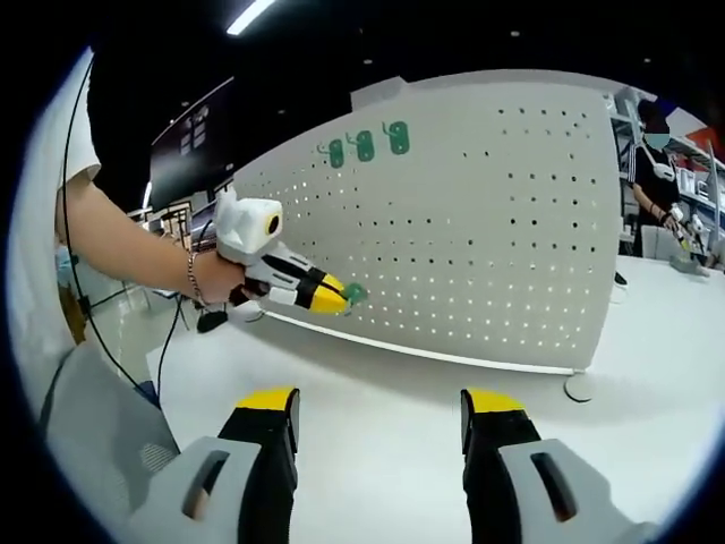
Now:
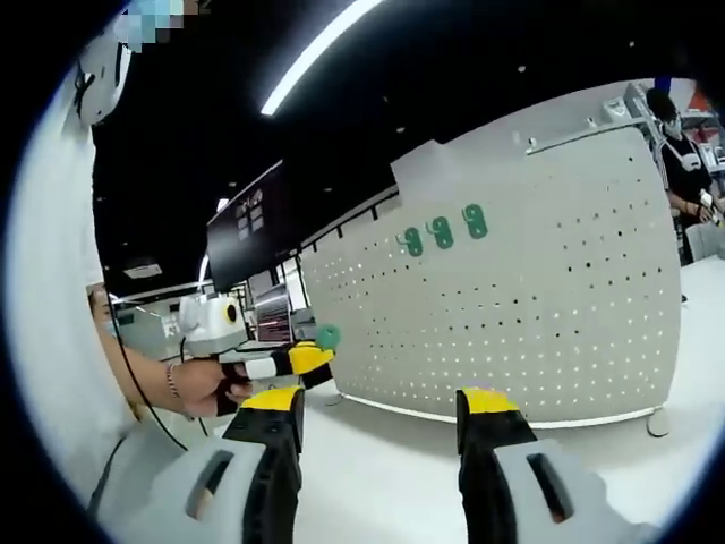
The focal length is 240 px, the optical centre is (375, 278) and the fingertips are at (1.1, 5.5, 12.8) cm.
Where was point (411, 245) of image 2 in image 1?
[333, 155]
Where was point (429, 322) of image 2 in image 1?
[356, 250]
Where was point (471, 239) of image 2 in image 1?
[392, 155]
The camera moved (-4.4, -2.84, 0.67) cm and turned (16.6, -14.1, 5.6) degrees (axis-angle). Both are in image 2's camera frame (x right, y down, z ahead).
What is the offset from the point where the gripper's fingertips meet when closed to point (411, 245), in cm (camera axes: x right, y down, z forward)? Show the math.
In image 1: (333, 155)
Lens distortion: too large to triangulate
Depth ≈ 36.0 cm
Right of the camera ≈ 5.5 cm
Down from the camera ≈ -5.1 cm
Offset = (right, down, depth) - fingertips = (5.5, -5.1, 36.0) - (1.1, 5.5, 12.8) = (4.4, -10.6, 23.2) cm
Would the fingertips close on that exact spot? no
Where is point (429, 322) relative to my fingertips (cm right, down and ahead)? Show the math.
In image 1: (356, 250)
Lens distortion: too large to triangulate
Depth ≈ 36.0 cm
Right of the camera ≈ 8.4 cm
Down from the camera ≈ 6.8 cm
Offset = (right, down, depth) - fingertips = (8.4, 6.8, 36.0) - (1.1, 5.5, 12.8) = (7.3, 1.3, 23.2) cm
Would the fingertips close on that exact spot? no
